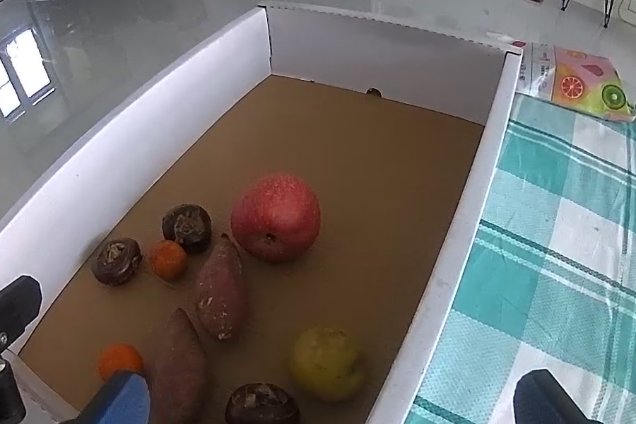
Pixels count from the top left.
> How wide does the red apple measure? A rough figure will do.
roughly 7 centimeters
> distance from camera to the white cardboard box? A rough figure will do.
Maybe 42 centimeters.
> Need depth of the red apple from the camera. A rough figure will do.
Looks like 31 centimeters.
